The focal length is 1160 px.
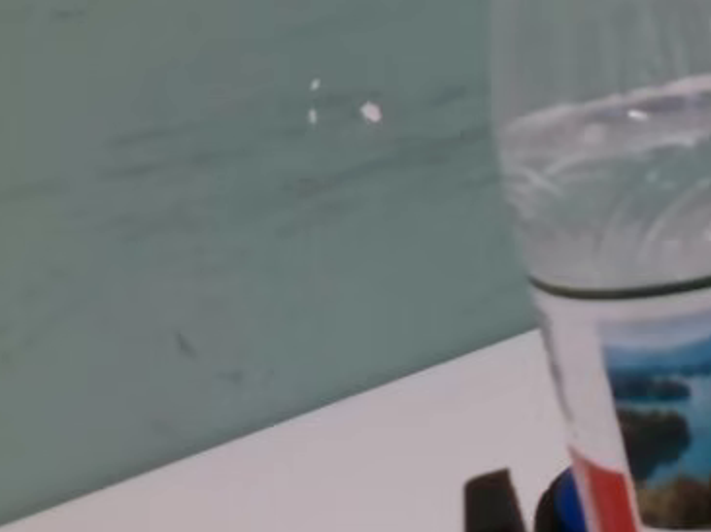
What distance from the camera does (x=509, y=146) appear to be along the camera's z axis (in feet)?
0.701

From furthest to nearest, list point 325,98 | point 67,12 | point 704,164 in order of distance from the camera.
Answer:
point 325,98 → point 67,12 → point 704,164

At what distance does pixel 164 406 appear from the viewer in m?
0.518

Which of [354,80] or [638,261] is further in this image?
[354,80]

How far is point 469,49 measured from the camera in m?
0.530

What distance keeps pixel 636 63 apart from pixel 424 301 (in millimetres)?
354

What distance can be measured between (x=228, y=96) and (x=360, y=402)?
0.149 m

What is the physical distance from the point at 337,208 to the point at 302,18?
85 millimetres

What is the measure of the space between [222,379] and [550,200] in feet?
1.110

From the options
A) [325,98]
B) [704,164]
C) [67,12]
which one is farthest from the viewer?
[325,98]

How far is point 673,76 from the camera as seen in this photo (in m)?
0.194

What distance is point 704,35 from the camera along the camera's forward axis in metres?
0.193

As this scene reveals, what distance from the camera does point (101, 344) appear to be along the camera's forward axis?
1.659 feet

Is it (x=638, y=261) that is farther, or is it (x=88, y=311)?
(x=88, y=311)

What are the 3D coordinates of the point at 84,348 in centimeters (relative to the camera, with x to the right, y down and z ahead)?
(-11.2, 3.4, 50.4)

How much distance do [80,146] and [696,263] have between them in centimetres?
34.3

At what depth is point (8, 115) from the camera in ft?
1.568

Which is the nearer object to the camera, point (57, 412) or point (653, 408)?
point (653, 408)

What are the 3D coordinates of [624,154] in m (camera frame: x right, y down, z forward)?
(0.046, -0.019, 0.195)

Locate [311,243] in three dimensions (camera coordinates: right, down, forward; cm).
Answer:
(-1.9, -1.0, 52.5)

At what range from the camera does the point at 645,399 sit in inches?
7.99

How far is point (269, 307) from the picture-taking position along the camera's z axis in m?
0.524
